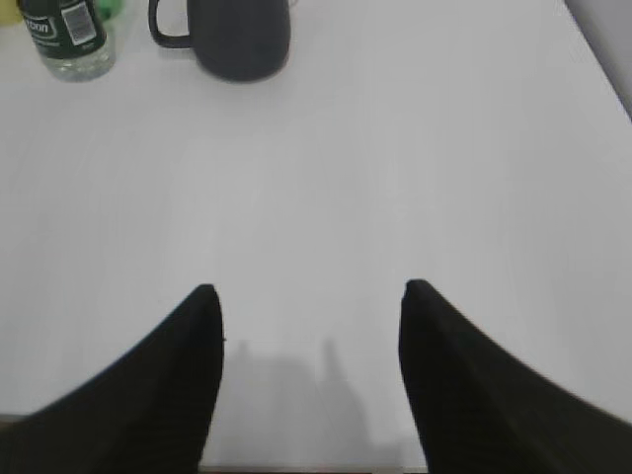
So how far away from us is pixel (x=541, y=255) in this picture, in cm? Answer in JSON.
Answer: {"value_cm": 33.7}
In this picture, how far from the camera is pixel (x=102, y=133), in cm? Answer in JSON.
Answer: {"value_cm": 37.9}
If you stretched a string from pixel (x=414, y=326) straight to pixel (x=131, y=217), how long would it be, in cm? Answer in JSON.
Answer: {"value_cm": 27.5}
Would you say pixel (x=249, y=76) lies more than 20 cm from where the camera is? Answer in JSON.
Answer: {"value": true}
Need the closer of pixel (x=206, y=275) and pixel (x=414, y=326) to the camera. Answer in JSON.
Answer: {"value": "pixel (x=414, y=326)"}
